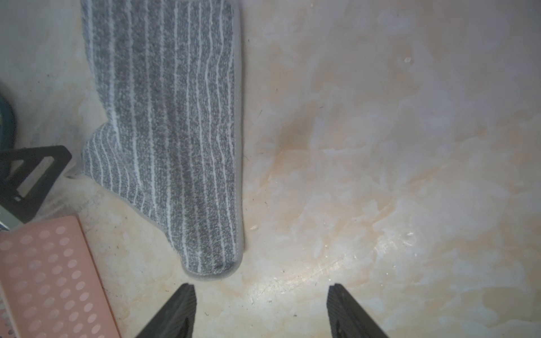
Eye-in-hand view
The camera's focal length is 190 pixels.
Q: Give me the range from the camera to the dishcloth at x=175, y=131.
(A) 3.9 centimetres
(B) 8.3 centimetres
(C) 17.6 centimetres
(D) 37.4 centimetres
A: C
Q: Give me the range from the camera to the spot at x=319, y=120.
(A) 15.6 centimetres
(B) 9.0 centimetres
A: A
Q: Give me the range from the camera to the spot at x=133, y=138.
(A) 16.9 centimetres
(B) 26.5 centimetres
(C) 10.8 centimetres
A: A
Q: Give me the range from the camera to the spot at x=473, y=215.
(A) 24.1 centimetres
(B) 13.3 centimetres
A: B
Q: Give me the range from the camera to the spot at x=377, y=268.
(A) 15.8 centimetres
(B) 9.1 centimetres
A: A
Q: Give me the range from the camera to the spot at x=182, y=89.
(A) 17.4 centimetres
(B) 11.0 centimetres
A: A
